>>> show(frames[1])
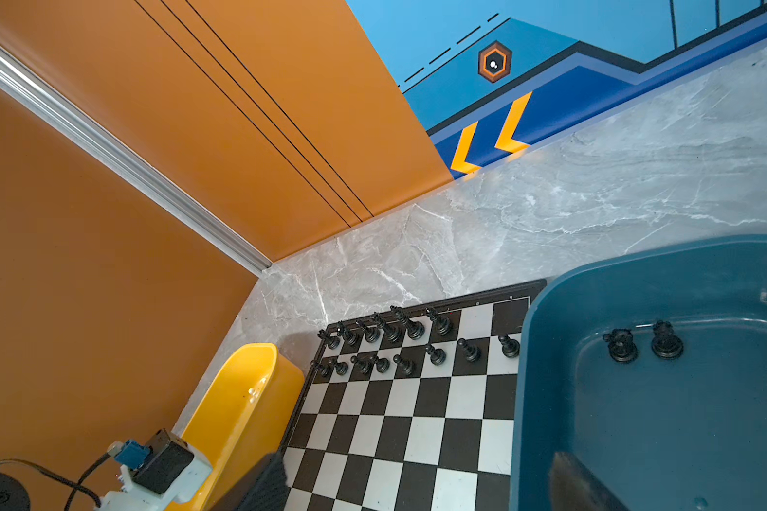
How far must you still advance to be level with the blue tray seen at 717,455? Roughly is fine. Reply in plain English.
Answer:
6 centimeters along the approach axis.
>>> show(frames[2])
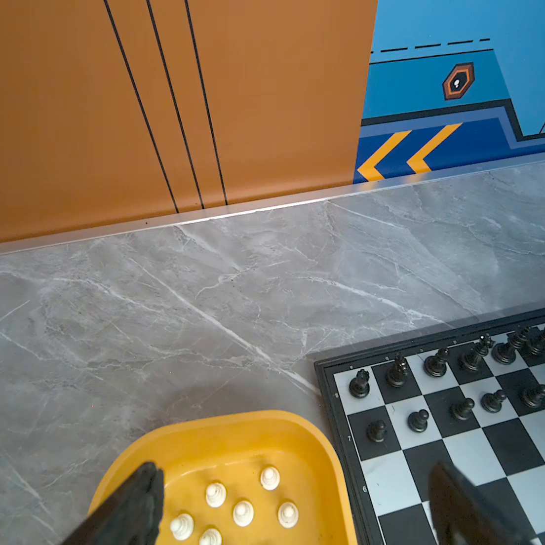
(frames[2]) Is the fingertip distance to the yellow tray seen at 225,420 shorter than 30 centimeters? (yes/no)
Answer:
yes
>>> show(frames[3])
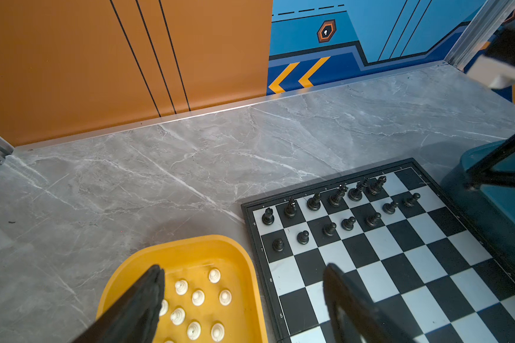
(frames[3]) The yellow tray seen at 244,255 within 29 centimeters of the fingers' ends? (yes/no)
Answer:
yes
